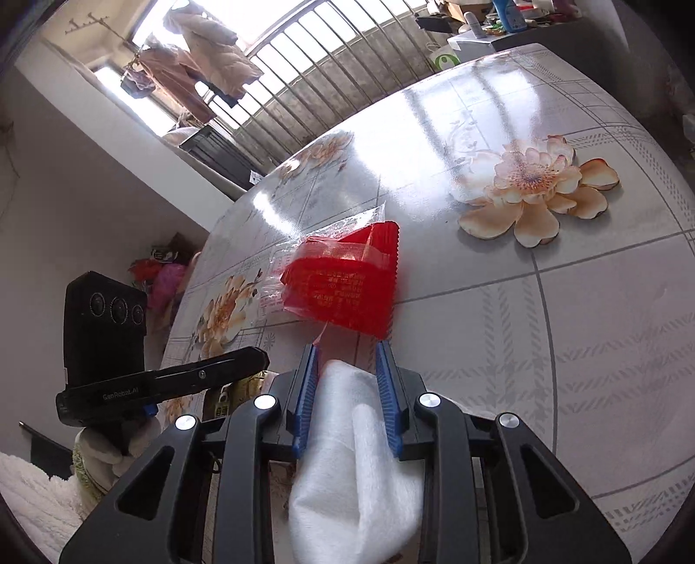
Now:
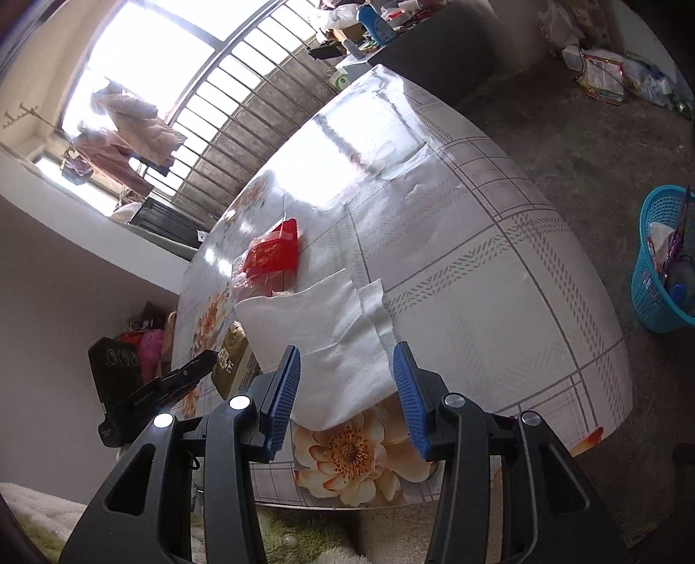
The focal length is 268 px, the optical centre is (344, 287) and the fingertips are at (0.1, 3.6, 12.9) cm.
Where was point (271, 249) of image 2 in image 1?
[345, 278]
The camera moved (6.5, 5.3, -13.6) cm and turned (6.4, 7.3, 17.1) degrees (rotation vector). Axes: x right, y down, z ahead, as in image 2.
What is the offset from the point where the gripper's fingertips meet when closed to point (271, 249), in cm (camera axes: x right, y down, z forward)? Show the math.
Same point in image 1: (345, 278)
Lens distortion: small
Corrected for the turn = (345, 278) rotated by (-6.4, -7.3, -17.1) degrees = (313, 313)
Parallax in y = 313 - 249 = 64 px
Pixels from centre = 313 - 287 = 26 px
Depth = (focal length * move down - pixels from centre * move ahead) / parallax = (268 * 5.3 - 26 * (-13.6)) / 64 = (1420.4 - (-353.6)) / 64 = 1774 / 64 = 27.7 cm
Right of the camera ~ -7.9 cm
Down from the camera ~ -4.0 cm
Offset = (right, down, depth) - fingertips = (-7.9, -4.0, 27.7) - (0.1, 3.6, 12.9) = (-8.0, -7.6, 14.8) cm
Between the fingers? no
